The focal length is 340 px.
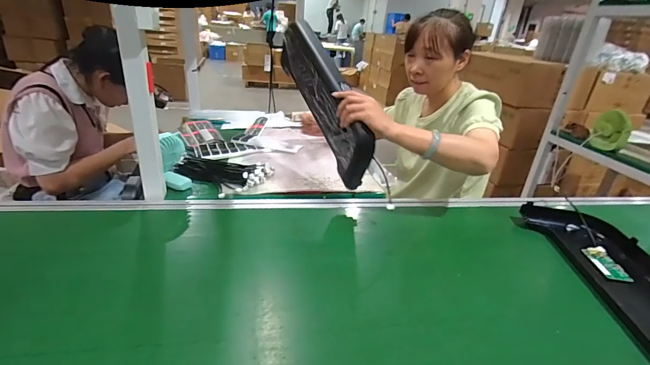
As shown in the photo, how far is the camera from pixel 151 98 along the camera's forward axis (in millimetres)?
718

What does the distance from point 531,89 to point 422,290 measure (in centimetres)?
179.5

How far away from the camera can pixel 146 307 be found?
0.55 meters

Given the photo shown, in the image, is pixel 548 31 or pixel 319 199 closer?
pixel 319 199

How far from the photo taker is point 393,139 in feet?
2.37

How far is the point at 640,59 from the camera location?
2.05 metres

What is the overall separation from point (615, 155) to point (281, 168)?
1.47 meters

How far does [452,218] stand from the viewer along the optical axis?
2.699 ft

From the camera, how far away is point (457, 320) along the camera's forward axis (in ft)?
1.73

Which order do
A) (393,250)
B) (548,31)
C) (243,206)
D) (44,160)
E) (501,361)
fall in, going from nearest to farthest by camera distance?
1. (501,361)
2. (393,250)
3. (243,206)
4. (44,160)
5. (548,31)

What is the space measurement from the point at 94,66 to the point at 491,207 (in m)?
1.24

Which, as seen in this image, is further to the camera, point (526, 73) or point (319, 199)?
point (526, 73)

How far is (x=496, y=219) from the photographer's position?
2.789 ft

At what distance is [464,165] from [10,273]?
81.9 centimetres

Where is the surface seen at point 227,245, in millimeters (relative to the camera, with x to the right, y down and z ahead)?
(-198, 128, 702)

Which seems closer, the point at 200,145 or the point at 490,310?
the point at 490,310

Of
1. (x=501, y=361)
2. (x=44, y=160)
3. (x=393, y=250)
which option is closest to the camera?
(x=501, y=361)

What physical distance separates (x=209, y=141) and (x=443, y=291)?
0.87m

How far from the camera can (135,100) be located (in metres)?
0.70

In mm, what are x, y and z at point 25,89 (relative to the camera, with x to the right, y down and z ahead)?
(-839, -262, 964)

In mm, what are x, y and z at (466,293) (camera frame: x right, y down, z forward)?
(244, 192, 594)

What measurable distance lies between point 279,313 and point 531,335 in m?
0.39

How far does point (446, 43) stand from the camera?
35.24 inches
